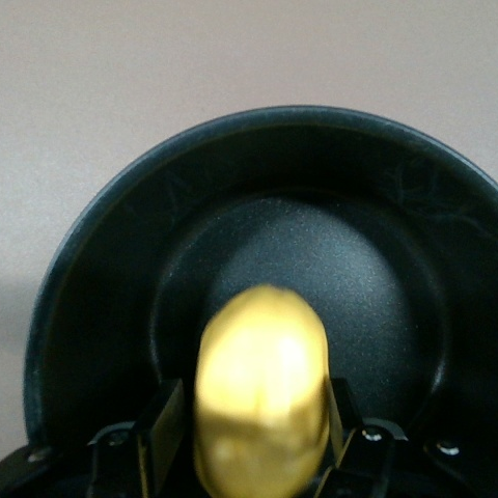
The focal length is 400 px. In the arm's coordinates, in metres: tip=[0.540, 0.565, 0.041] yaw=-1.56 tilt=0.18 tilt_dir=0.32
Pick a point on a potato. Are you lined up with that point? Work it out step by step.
Potato: at (261, 374)
Going straight down, the gripper lands at: (255, 396)
Offset right in the picture ≈ 0.005 m
Offset up in the picture ≈ 0.016 m
Picture right, in the arm's axes = (cos(yaw), sin(yaw)) = (cos(-1.56), sin(-1.56)) = (0.011, -1.000)
Picture up, in the arm's axes = (-sin(yaw), cos(yaw)) = (1.000, 0.011)
Move = offset right * picture right + offset up * picture up = 0.005 * (0.011, -1.000) + 0.016 * (1.000, 0.011) = (0.016, -0.005) m
Target = tip + move = (0.540, 0.565) + (0.016, -0.005) = (0.556, 0.560) m
Distance to move = sqrt(0.016^2 + (-0.005)^2) = 0.017 m
Lined up (within 0.02 m)? 0.017 < 0.02, so yes
